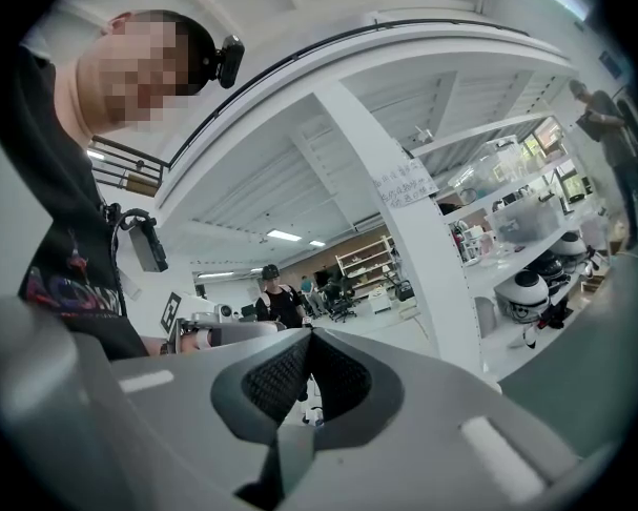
> Point (308,180) farther than point (217,150) by?
4.1 ft.
> Can you see whether point (282,223) or point (336,151) is farther from the camera?
Point (282,223).
> From the viewpoint of this shot, is point (438,266) under 5 ft away?
Yep.
> Estimate how far point (336,151) lies from point (282,223) in the physical scene.
7.0 ft.
> How far from the camera would you say point (323,152) is?
6.4 ft.
> Where along the depth axis is point (182,159), counting from the camera?
4.1 ft.
